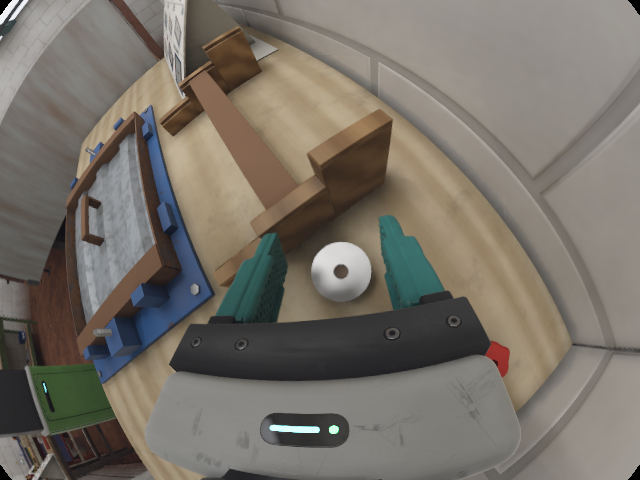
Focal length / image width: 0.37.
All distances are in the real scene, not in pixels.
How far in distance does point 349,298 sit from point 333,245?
46 millimetres

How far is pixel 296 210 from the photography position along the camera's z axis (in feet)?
0.539

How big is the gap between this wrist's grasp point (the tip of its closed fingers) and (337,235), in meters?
0.066

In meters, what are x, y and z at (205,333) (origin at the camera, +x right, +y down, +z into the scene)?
(-0.038, 0.031, 0.068)

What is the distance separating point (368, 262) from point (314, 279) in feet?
0.154

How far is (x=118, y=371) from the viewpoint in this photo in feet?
0.727

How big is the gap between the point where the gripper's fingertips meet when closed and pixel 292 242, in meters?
0.063

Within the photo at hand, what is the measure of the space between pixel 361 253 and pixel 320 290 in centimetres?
4.6

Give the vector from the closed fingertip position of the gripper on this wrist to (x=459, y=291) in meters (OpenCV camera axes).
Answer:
(0.120, 0.045, 0.032)

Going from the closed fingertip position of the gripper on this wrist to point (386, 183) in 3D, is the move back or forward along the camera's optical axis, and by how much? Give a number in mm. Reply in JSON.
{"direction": "forward", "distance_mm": 70}

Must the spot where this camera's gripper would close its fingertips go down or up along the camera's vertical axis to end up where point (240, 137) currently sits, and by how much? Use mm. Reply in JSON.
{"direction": "up", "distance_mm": 96}

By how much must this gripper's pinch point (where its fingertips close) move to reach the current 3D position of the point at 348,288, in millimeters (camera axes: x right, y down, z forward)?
(16, 37, 35)

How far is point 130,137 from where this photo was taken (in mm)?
320

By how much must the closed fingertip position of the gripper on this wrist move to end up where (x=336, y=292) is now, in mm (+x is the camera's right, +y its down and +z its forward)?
(7, 41, 36)

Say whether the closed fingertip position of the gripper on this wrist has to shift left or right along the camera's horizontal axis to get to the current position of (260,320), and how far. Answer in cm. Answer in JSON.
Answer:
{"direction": "left", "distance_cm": 3.5}

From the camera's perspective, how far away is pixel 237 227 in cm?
24.0

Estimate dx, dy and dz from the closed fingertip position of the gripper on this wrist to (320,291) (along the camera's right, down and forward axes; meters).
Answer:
(-0.007, 0.041, 0.038)

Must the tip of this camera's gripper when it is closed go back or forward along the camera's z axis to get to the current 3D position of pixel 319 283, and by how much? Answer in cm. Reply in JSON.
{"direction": "forward", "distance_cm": 4.0}

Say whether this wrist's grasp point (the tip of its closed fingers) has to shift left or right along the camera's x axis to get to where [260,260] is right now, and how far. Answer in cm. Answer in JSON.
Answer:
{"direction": "left", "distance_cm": 3.9}

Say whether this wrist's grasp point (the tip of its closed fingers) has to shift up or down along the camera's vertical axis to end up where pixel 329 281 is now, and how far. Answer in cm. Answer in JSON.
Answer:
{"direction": "down", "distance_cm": 3.2}
